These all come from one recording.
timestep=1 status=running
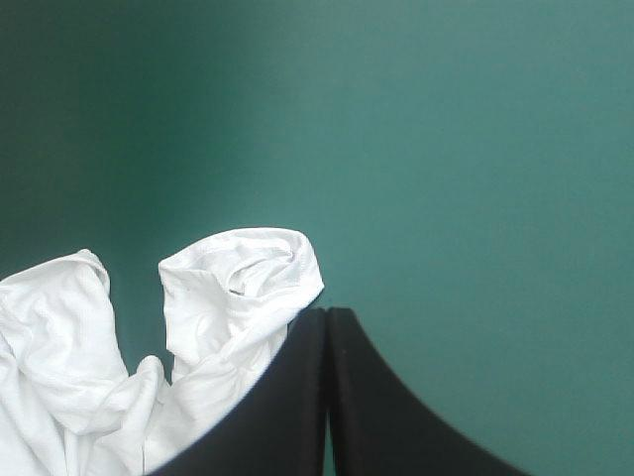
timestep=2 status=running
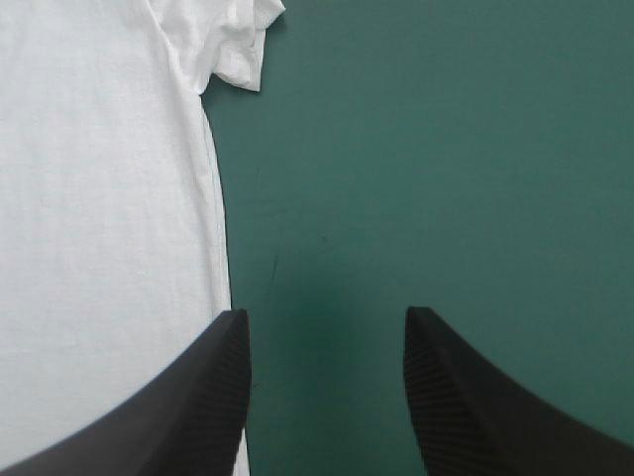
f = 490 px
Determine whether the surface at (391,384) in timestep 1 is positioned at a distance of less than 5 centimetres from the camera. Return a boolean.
False
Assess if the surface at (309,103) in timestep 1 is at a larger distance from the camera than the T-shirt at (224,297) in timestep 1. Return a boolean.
True
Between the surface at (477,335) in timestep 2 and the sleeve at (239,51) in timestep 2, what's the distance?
Roughly 25.5 centimetres.
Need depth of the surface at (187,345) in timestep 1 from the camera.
Roughly 40.9 centimetres.
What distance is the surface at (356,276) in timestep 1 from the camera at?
Roughly 43.1 centimetres.
